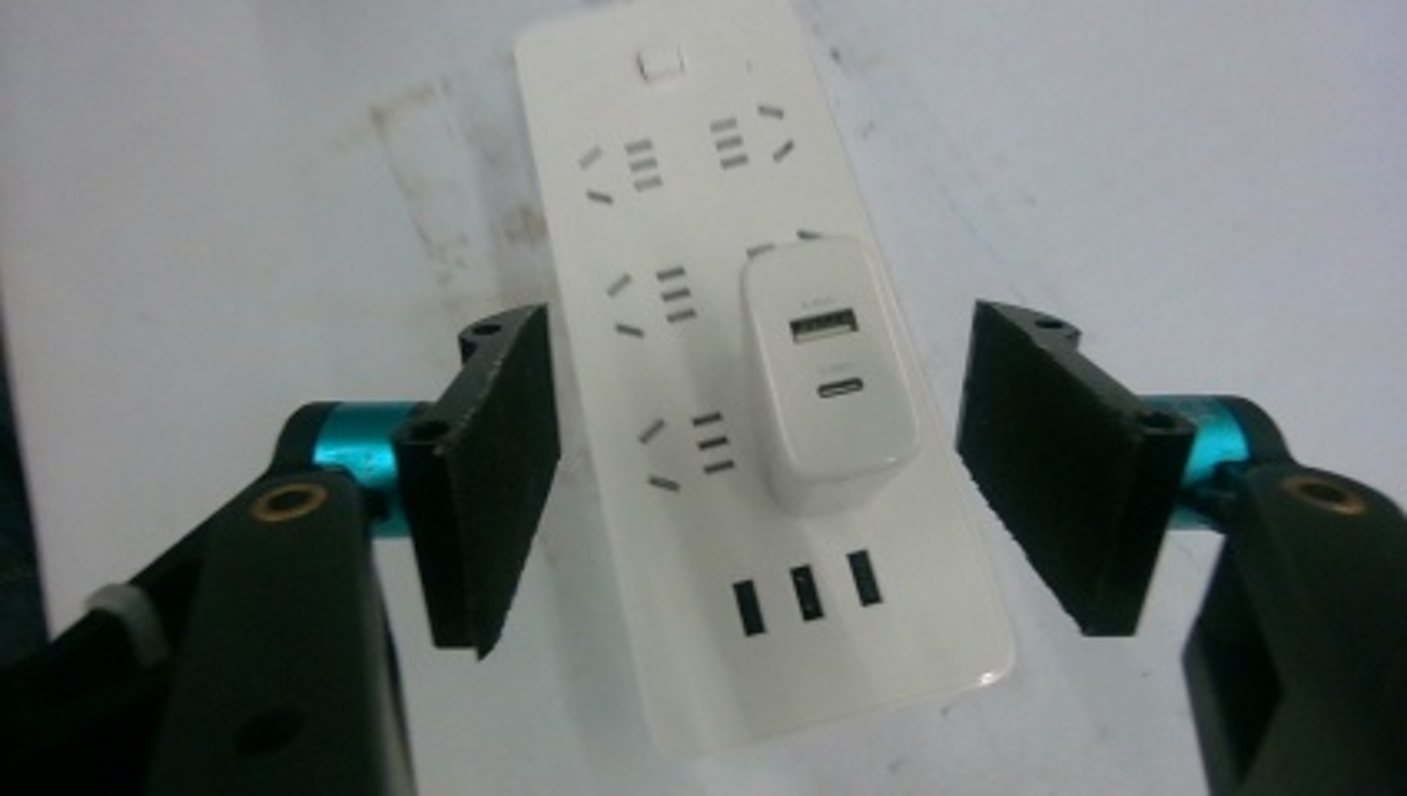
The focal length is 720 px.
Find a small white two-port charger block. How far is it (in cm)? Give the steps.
Position in the image: (827, 373)
Opposite edges: (759, 386), (897, 364)
Size in pixels = √((897 − 759)² + (386 − 364)²) = 140 px
Actual size ≈ 2.5 cm
Depth = focal length × actual size / size in pixels = 720 × 2.5 / 140 = 12.9 cm
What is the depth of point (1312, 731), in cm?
5.4
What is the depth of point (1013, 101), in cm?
23.3
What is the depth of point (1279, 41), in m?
0.231
